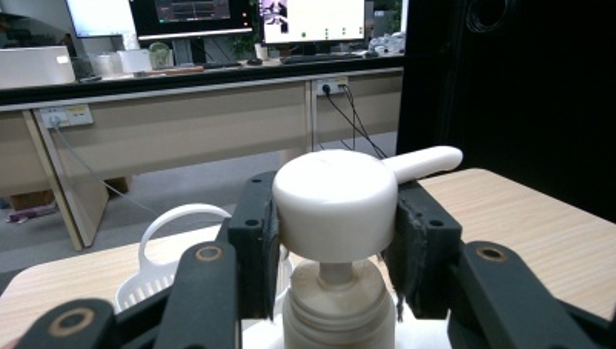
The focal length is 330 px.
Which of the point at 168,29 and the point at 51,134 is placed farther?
the point at 168,29

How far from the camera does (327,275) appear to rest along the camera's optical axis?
9.7cm

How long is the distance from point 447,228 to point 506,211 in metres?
0.528

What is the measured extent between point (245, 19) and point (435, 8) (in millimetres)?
965

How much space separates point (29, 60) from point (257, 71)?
2.919ft

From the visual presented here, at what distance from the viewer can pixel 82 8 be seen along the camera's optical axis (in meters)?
3.239

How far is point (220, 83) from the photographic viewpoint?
1038 mm

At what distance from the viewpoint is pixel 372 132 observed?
6.226 ft

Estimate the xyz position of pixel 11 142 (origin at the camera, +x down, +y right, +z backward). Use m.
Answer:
(-0.124, -1.148, -1.262)

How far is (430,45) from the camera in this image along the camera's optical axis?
130.4 centimetres

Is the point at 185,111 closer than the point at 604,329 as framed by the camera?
No

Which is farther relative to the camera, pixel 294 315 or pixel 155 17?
pixel 155 17

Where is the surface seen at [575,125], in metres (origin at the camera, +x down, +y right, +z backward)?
(-0.154, 0.837, -1.050)

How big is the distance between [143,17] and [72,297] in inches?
61.16

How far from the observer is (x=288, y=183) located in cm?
9.0

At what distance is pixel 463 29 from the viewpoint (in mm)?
1236

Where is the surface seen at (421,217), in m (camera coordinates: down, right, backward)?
(0.011, 0.028, -0.082)

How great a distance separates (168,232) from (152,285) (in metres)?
1.448

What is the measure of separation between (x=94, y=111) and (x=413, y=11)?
4.317 ft

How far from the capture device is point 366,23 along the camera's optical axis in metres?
1.848

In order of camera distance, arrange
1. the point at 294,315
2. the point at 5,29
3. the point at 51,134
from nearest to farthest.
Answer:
1. the point at 294,315
2. the point at 51,134
3. the point at 5,29

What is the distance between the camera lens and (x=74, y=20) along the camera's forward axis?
325.7 cm

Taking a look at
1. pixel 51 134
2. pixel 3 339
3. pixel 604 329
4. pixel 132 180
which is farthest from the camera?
pixel 132 180
